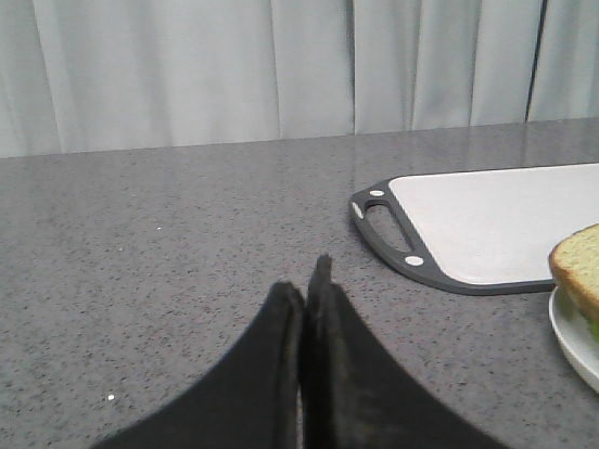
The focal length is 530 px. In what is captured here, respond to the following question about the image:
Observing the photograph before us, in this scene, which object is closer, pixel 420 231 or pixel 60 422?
pixel 60 422

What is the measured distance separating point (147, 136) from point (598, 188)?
1.940 feet

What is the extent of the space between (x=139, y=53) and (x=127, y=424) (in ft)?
1.797

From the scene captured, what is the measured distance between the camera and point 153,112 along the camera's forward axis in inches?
30.05

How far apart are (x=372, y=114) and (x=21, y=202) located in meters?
0.490

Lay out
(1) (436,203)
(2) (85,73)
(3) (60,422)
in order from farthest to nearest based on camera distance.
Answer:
(2) (85,73) > (1) (436,203) > (3) (60,422)

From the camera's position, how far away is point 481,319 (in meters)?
0.391

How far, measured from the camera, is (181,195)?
62.4cm

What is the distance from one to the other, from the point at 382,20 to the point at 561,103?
32.4 cm

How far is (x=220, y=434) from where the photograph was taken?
6.4cm

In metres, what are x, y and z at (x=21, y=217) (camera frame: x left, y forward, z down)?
(0.301, 0.588, -0.008)

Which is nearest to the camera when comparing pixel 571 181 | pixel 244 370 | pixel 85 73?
pixel 244 370

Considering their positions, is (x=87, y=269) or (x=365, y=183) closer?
(x=87, y=269)

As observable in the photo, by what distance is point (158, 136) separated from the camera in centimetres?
78.0

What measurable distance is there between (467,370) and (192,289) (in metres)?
0.224

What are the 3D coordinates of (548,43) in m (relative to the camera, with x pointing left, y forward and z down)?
(-0.375, 0.787, -0.272)

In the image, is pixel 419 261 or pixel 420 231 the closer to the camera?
pixel 419 261

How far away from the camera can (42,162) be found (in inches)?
29.44

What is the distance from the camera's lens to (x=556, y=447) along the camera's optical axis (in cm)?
29.0

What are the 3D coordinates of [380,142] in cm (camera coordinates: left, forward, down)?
(-11.9, 77.9, -12.1)

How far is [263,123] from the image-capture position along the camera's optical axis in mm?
791

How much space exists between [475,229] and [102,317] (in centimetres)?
33.7

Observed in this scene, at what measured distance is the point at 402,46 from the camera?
2.507 feet
